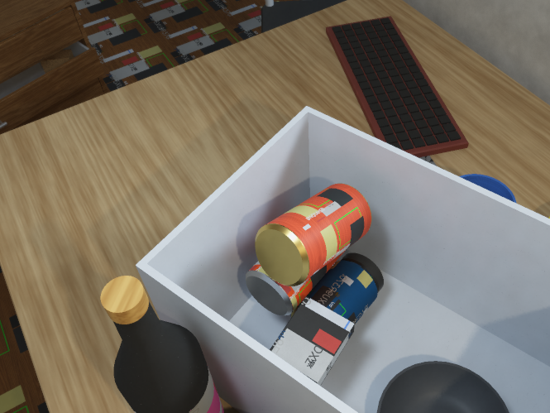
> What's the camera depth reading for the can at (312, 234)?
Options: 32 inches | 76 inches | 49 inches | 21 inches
21 inches
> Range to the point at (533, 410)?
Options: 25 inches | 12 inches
25 inches
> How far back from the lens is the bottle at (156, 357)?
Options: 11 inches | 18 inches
18 inches
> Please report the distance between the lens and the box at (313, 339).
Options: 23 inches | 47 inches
23 inches
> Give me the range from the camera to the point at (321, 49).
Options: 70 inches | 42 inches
42 inches
